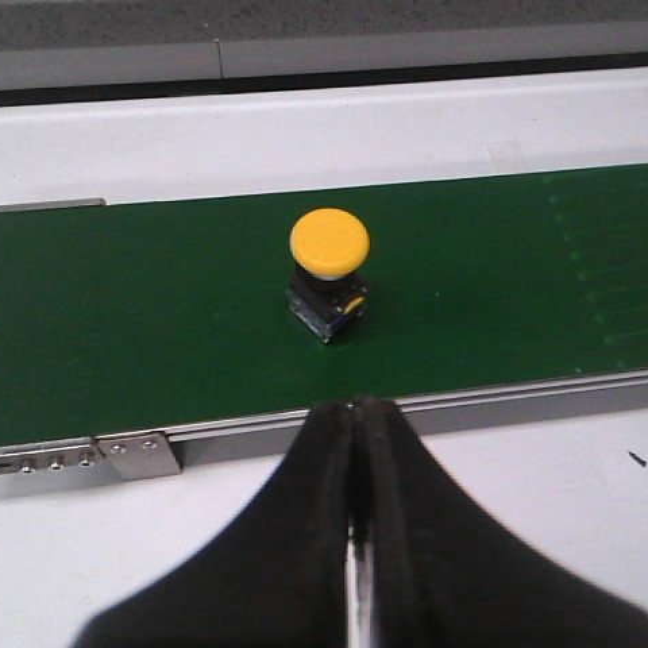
The estimated width of the yellow button at <328, 242> is 3.8cm.
The yellow button at <328, 242> has a depth from the camera of 31.6cm.
